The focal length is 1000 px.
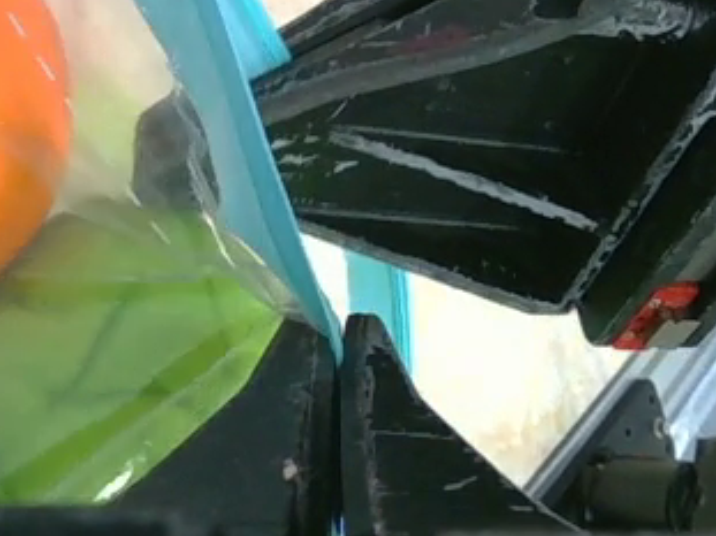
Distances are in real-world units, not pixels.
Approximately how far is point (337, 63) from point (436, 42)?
1.6cm

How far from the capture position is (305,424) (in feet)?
0.334

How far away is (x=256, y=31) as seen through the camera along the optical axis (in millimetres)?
158

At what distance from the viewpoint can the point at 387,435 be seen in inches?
3.87

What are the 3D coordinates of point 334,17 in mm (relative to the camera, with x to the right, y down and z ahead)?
(-4, -40, 156)

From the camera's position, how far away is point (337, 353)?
0.130 metres

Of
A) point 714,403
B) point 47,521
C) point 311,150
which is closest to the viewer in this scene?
point 47,521

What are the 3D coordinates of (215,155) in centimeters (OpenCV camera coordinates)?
(-2.3, -1.8, 15.8)

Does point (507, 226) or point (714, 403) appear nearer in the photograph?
point (507, 226)

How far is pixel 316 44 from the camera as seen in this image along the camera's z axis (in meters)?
0.157

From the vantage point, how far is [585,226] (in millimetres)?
165

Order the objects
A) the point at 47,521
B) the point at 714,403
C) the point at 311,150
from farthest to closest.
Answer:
the point at 714,403
the point at 311,150
the point at 47,521

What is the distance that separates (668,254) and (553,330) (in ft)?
1.591

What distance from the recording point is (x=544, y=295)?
0.178m

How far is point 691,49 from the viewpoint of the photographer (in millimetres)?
139

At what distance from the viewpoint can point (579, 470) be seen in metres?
0.631

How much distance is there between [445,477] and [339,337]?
48mm

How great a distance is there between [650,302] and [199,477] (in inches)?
3.93

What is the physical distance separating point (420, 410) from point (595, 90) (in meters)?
0.072

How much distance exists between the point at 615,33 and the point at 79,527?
0.381 feet

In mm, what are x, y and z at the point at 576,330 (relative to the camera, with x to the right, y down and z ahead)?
(141, 39, 650)
